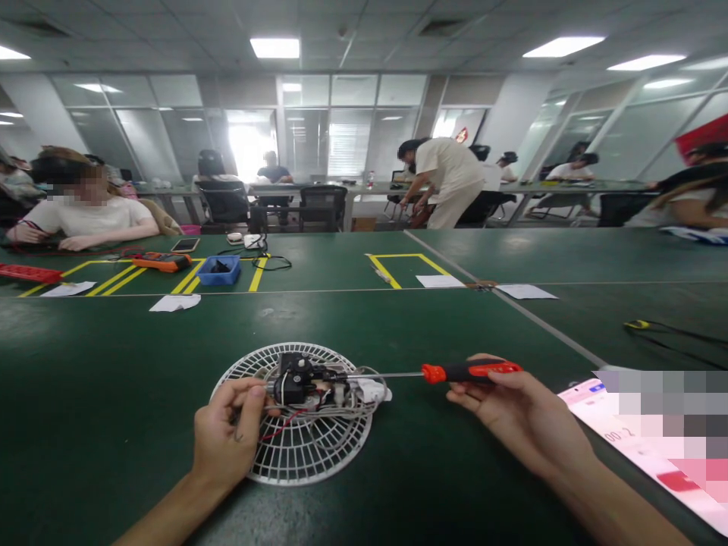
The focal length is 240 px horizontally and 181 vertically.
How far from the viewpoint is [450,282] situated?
0.726 meters

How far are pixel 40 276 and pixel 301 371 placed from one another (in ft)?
2.687

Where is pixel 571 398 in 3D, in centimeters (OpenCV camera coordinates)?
(27.0, 22.7, 38.8)

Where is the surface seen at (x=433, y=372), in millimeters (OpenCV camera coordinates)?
(72, 144, 279)

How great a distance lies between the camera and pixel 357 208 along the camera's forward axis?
562.8 centimetres

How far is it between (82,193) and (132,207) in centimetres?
21.1

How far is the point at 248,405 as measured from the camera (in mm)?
219

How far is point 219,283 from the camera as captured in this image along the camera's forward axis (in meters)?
0.566

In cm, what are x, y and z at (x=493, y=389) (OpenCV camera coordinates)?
(14.4, 18.1, 31.4)

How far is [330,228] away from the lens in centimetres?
120.1

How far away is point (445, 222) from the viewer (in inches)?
91.17

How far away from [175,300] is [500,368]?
61.2cm

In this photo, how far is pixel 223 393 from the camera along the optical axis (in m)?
0.215

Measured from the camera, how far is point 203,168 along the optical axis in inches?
76.93

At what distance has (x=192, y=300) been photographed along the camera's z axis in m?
0.492
